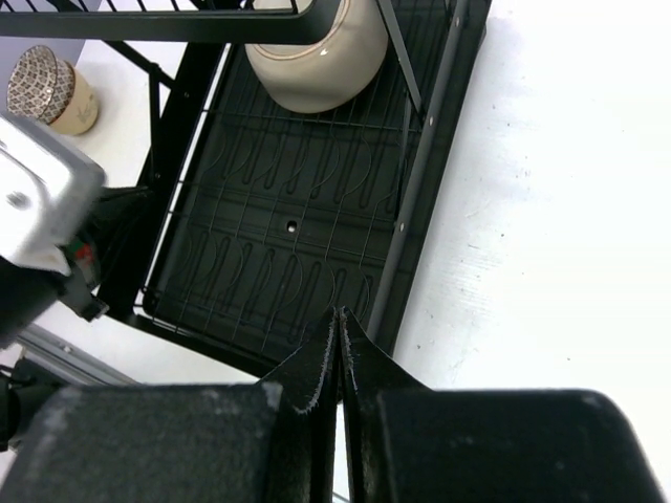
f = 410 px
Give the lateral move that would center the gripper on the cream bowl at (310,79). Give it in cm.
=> 3.0 to the left
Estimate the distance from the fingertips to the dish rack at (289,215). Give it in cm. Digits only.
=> 31.7
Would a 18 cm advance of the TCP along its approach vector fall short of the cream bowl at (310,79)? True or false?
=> True.
